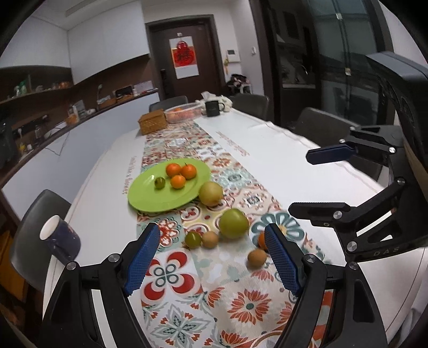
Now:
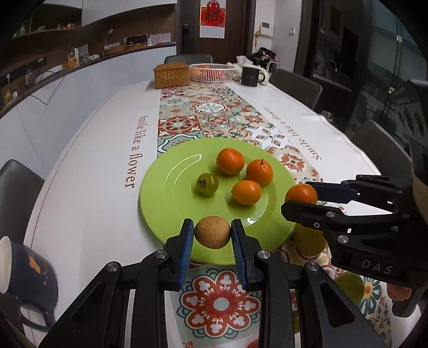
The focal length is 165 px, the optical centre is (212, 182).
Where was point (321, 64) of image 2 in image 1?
[292, 72]
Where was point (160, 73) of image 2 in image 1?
[143, 123]
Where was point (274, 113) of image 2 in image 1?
[223, 133]
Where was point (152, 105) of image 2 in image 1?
[138, 148]
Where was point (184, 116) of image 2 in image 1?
[158, 152]
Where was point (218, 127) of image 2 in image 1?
[177, 154]
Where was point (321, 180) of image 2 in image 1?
[241, 167]
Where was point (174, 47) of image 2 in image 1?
[156, 93]
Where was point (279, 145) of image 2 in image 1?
[215, 155]
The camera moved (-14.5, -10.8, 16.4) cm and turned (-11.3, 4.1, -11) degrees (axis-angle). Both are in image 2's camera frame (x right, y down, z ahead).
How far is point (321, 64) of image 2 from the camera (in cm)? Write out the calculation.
Match in image 1: (292, 72)
Lens distortion: too large to triangulate
Estimated depth: about 169.5 cm
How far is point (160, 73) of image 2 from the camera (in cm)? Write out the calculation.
Match in image 1: (143, 123)
Lens distortion: too large to triangulate
Estimated depth: about 57.3 cm
